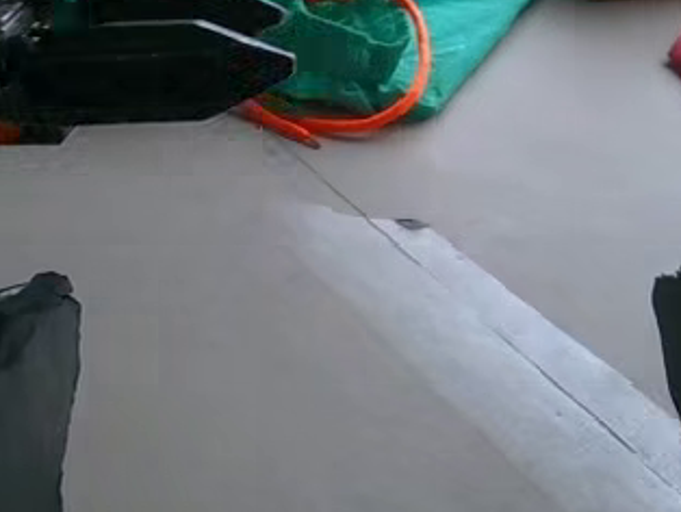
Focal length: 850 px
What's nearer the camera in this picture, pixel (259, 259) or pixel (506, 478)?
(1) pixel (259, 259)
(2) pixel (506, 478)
(2) pixel (506, 478)
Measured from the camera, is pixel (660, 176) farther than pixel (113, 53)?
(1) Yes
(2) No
(1) Yes
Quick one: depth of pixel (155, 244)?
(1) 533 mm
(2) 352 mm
(2) 352 mm
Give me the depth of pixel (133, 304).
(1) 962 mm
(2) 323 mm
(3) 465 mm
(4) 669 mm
(2) 323 mm
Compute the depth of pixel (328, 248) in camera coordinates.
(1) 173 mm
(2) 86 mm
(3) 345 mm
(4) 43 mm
(3) 345 mm
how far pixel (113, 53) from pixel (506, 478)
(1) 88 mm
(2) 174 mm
(2) 174 mm
